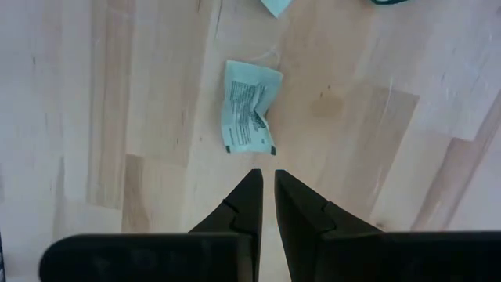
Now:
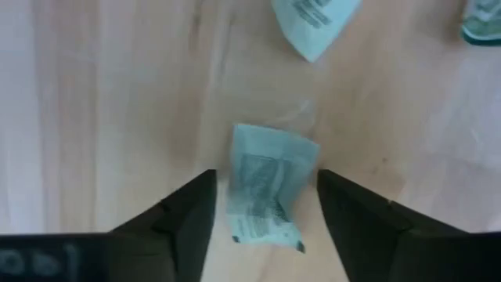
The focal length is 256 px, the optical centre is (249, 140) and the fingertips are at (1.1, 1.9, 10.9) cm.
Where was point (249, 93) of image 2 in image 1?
[236, 40]
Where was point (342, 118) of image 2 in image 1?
[298, 57]
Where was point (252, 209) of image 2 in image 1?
[238, 119]
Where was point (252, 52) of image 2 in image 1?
[238, 13]
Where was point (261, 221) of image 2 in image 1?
[245, 127]
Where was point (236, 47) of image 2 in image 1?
[227, 11]
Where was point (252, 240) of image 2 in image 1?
[239, 148]
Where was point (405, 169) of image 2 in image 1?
[343, 94]
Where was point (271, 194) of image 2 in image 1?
[251, 108]
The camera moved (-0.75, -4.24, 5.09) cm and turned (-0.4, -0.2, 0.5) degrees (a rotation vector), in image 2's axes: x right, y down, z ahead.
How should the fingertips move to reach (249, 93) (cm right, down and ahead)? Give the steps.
Same point in image 1: (236, 40)
Lens distortion: small
With the camera's turn undone = (236, 40) rotated by (0.4, 0.2, -0.5) degrees = (236, 38)
Parallax in y = 38 - 93 = -55 px
Pixels from centre = 38 - 140 = -102 px
Depth = (focal length * move down - pixels from centre * move ahead) / parallax = (256 * (-4.24) - (-102) * 5.09) / (-55) = (-1085.44 - (-519.18)) / (-55) = -566.26 / (-55) = 10.3 cm
Right of the camera = (x - centre x) * depth / focal length = (249 - 249) * 10.3 / 256 = 0.0 cm
Down from the camera = (y - centre y) * depth / focal length = (93 - 140) * 10.3 / 256 = -1.9 cm
Offset = (right, down, depth) - fingertips = (0.0, -1.9, 10.3) - (1.1, 1.9, 10.9) = (-1.1, -3.8, -0.6) cm
Is that point where the fingertips would close? no
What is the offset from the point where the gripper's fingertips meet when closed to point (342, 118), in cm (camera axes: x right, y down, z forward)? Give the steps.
Same point in image 1: (298, 57)
Lens distortion: small
With the camera's turn undone = (298, 57) rotated by (0.4, 0.2, -0.5) degrees = (298, 55)
Parallax in y = 55 - 118 = -63 px
Pixels from centre = 55 - 140 = -85 px
Depth = (focal length * move down - pixels from centre * move ahead) / parallax = (256 * (-4.24) - (-85) * 5.09) / (-63) = (-1085.44 - (-432.65)) / (-63) = -652.79 / (-63) = 10.4 cm
Right of the camera = (x - centre x) * depth / focal length = (342 - 249) * 10.4 / 256 = 3.8 cm
Down from the camera = (y - centre y) * depth / focal length = (118 - 140) * 10.4 / 256 = -0.9 cm
Offset = (right, down, depth) - fingertips = (3.8, -0.9, 10.4) - (1.1, 1.9, 10.9) = (2.7, -2.8, -0.5) cm
Is that point where the fingertips would close? no
